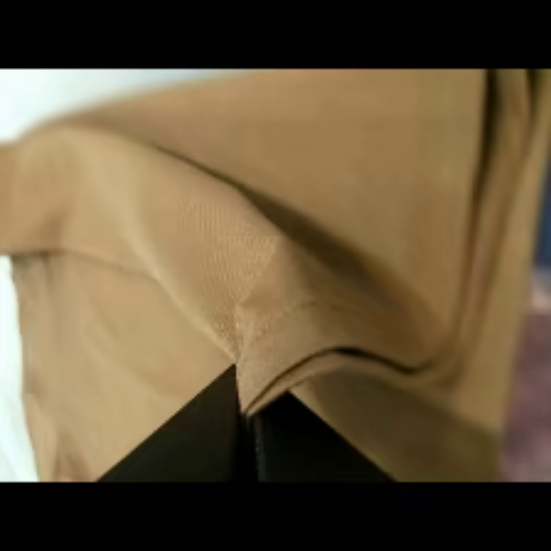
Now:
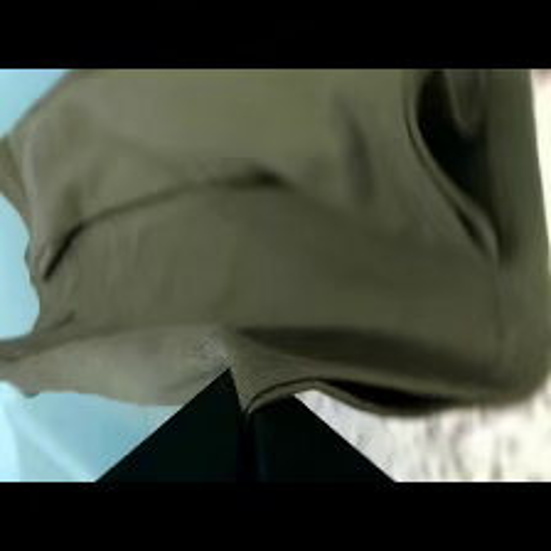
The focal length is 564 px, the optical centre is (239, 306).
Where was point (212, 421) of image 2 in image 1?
on the gripper
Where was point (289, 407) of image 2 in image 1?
on the gripper
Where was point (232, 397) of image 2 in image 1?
on the gripper
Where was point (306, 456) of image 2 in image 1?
on the gripper
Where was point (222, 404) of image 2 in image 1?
on the gripper
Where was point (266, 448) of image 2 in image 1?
on the gripper
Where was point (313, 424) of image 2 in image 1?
on the gripper
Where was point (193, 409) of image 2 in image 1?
on the gripper
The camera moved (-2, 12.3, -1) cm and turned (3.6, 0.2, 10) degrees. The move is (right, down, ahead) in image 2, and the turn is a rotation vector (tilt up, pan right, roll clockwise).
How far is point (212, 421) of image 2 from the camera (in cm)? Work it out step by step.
In image 1: it moves with the camera, so can't triangulate
Depth: about 12.3 cm
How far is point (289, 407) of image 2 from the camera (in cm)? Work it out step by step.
In image 1: it moves with the camera, so can't triangulate
Depth: about 13.4 cm
